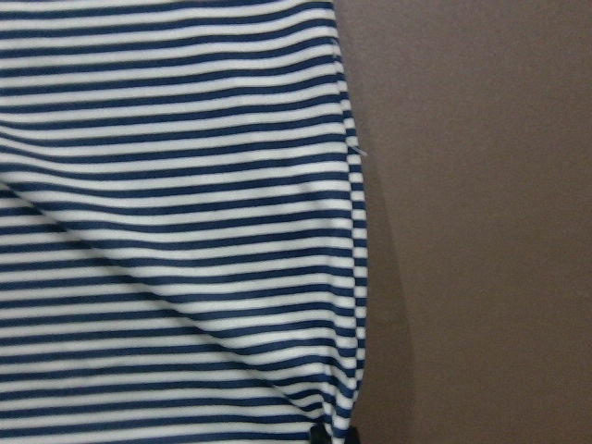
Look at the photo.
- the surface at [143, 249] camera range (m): 0.144
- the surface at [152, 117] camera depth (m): 0.150
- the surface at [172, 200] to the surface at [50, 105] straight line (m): 0.054
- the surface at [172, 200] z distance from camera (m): 0.149
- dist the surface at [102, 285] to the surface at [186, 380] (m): 0.044
